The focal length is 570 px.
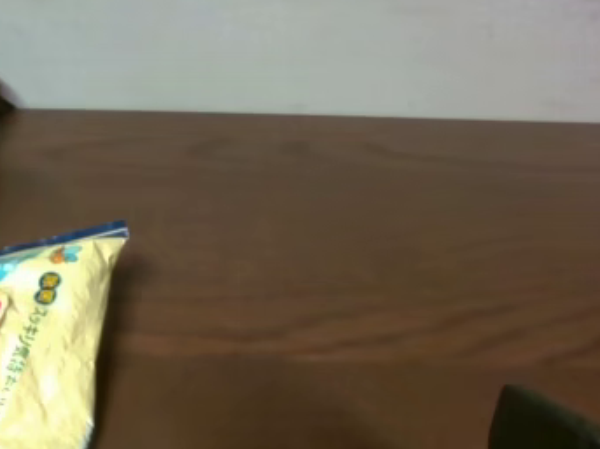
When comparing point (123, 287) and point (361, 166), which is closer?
point (123, 287)

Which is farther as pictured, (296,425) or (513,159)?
(513,159)

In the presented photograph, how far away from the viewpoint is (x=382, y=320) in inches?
13.64

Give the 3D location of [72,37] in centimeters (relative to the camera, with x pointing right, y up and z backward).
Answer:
(-21.8, 18.2, -52.2)

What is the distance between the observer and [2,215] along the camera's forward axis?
1.274 feet

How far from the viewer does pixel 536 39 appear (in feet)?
1.973

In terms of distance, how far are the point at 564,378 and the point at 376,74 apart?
0.358 metres

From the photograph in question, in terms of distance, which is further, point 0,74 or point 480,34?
point 480,34

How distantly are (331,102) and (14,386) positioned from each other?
0.452 meters

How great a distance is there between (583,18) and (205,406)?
1.741ft

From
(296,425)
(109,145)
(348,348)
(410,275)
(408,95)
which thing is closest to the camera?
(296,425)

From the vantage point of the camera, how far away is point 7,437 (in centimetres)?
20.9

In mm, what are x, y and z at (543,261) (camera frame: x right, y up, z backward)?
(161, -25, -421)

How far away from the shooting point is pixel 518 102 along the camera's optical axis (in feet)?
2.083

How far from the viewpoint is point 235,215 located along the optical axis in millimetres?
425

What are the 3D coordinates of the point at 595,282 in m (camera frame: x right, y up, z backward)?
(0.188, -0.038, -0.408)

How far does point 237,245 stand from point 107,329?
4.54 inches

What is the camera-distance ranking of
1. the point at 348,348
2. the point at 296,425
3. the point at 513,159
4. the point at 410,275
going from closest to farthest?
1. the point at 296,425
2. the point at 348,348
3. the point at 410,275
4. the point at 513,159

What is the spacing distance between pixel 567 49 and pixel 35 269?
0.553m

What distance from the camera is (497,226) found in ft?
1.493

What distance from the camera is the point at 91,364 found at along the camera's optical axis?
250 mm

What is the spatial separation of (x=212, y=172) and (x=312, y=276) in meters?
0.153

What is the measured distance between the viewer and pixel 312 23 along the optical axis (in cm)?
55.6
